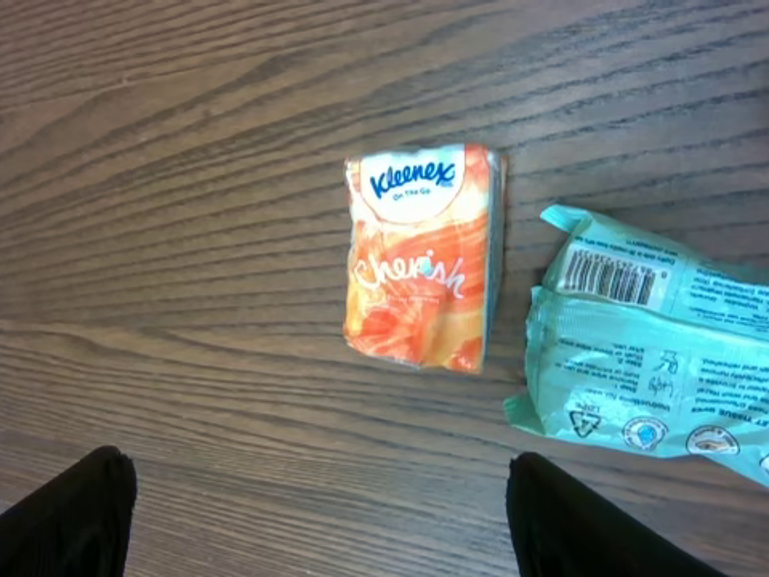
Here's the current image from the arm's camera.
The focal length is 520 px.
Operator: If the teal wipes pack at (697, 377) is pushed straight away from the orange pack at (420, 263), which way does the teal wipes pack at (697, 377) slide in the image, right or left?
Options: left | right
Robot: right
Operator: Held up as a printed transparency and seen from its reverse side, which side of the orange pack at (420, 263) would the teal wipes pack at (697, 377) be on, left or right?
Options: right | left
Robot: left
